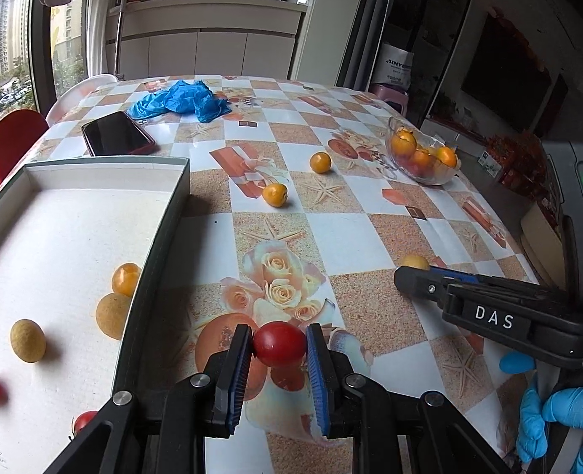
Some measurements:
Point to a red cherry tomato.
x=279, y=343
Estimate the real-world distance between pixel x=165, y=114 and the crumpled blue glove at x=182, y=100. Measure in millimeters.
34 mm
